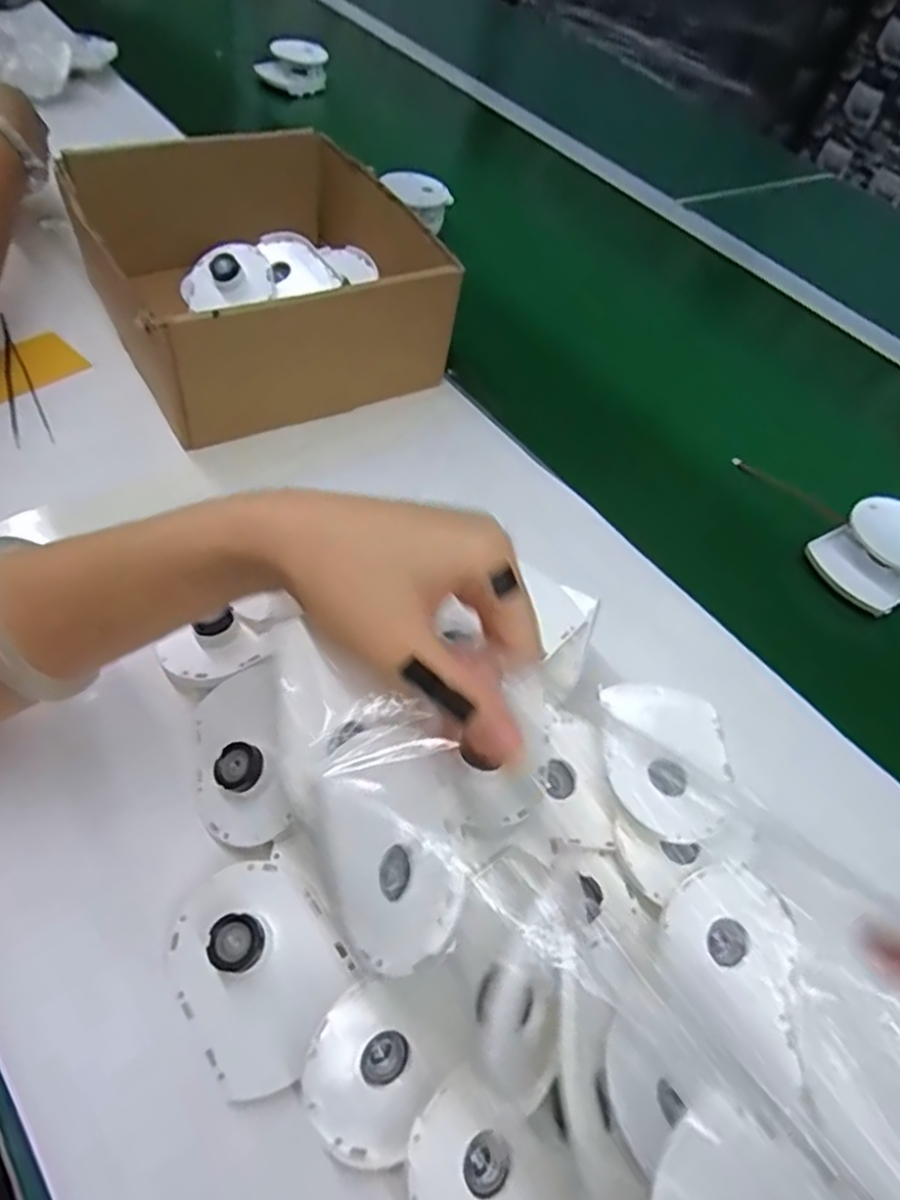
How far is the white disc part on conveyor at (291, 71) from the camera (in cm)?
83.4
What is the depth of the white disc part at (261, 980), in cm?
25.5
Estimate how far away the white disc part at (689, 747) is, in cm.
31.6
